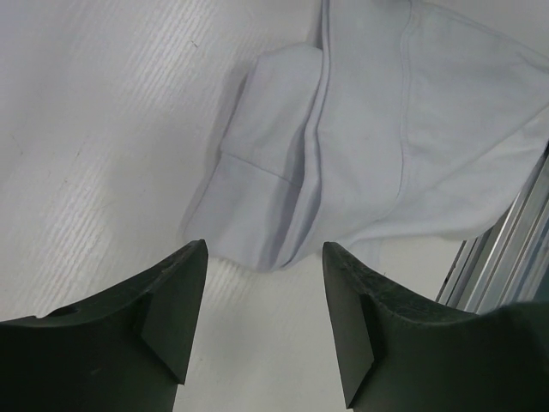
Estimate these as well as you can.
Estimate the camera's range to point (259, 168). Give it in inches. 9.0
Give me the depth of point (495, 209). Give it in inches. 11.4
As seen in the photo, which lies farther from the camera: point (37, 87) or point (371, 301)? point (37, 87)
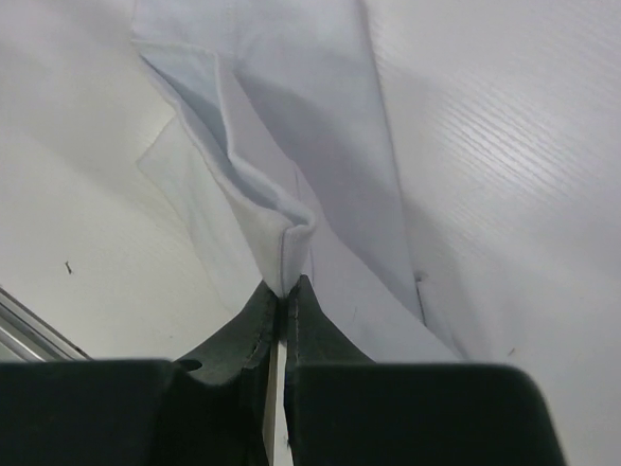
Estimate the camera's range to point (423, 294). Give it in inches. 11.4
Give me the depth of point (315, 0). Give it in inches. 10.2
